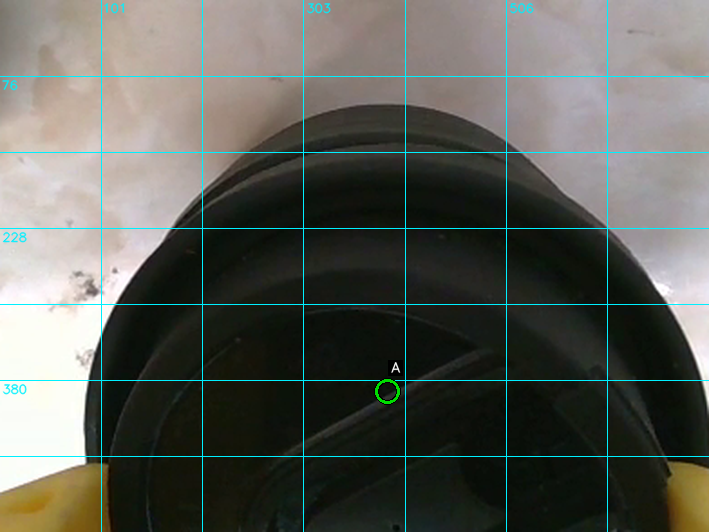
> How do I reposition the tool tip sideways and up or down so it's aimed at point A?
0.0 cm right, then 2.0 cm up
